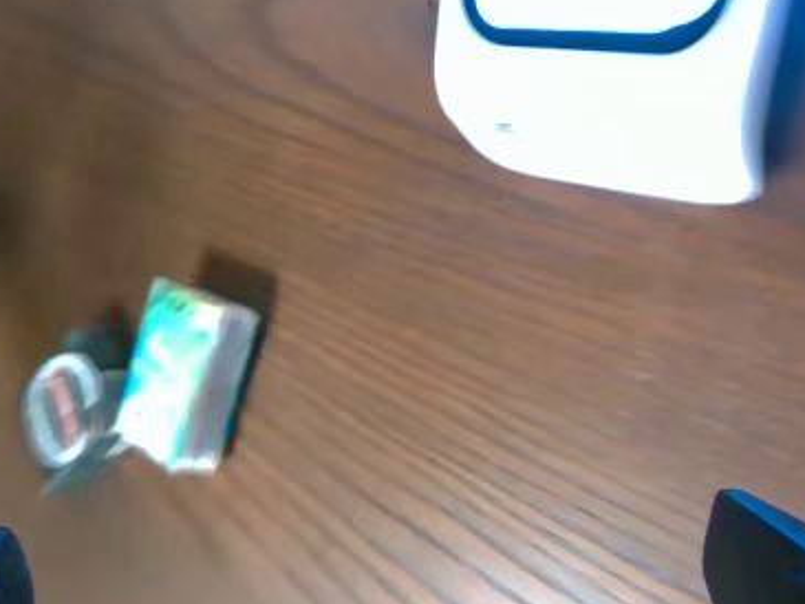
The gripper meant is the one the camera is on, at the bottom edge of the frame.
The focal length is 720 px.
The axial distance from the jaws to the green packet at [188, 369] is 19 cm.
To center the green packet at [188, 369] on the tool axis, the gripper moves 7 cm left and 8 cm down.
